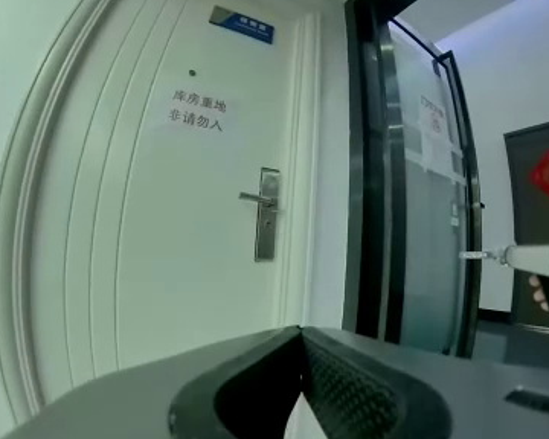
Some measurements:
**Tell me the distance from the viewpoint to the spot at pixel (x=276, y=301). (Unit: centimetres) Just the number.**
81.9

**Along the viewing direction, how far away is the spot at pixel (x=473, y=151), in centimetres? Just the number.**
116.6

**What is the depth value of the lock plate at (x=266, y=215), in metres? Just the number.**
0.837

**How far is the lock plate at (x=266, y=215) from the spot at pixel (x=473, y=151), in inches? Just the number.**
57.3

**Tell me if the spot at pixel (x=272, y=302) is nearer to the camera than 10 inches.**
No

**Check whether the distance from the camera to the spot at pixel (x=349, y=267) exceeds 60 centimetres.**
Yes

